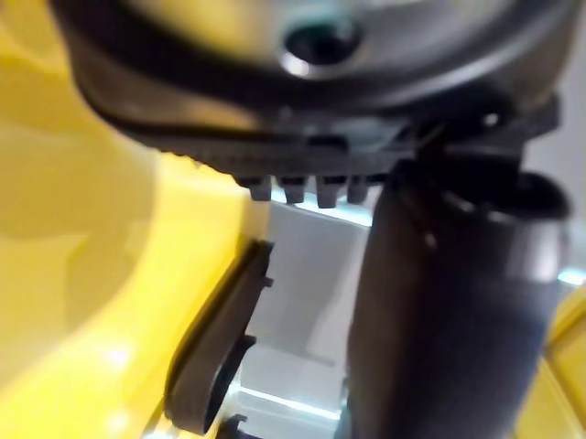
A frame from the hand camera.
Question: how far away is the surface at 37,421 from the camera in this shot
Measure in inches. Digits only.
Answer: 3.9

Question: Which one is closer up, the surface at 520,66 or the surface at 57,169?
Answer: surface at 520,66

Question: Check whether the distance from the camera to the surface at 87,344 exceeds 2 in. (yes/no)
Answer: Yes.

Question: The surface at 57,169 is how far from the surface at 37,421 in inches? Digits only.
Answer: 3.7

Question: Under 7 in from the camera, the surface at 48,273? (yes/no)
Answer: Yes.

